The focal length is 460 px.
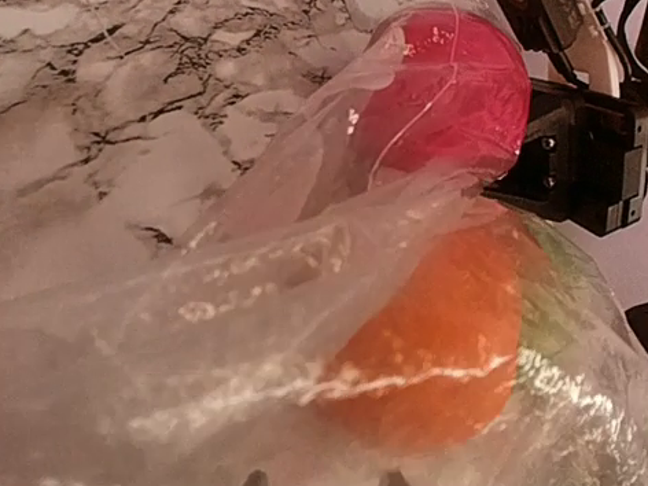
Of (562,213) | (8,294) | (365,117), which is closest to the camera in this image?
(8,294)

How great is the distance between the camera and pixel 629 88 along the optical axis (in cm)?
21.9

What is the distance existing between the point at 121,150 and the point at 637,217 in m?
0.237

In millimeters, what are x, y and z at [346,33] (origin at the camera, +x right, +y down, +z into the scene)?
(11, -104, 214)

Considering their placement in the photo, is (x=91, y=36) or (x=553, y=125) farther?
(x=553, y=125)

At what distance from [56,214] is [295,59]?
0.388ft

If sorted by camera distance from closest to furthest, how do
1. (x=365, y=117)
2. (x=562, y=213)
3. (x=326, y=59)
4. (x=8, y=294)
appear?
(x=8, y=294) → (x=365, y=117) → (x=326, y=59) → (x=562, y=213)

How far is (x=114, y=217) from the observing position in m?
0.107

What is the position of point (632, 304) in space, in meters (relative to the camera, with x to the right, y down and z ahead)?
(0.489, 0.095, 0.619)

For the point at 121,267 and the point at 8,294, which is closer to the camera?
the point at 8,294

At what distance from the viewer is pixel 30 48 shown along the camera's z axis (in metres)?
0.092

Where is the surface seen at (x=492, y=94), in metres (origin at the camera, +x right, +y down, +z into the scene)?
(0.061, -0.054, 0.154)

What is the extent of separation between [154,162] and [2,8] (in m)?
0.060

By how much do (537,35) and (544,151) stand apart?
0.191 feet

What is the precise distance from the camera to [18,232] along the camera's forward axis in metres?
0.087

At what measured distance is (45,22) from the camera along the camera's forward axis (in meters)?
0.095

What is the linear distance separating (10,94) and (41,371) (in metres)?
0.065

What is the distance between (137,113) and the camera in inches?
4.58

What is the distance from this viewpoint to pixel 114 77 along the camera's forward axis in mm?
111

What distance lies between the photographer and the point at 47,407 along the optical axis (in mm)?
88

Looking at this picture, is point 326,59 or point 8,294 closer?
point 8,294

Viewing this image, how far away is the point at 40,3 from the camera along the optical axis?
94 mm

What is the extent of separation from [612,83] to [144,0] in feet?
0.713
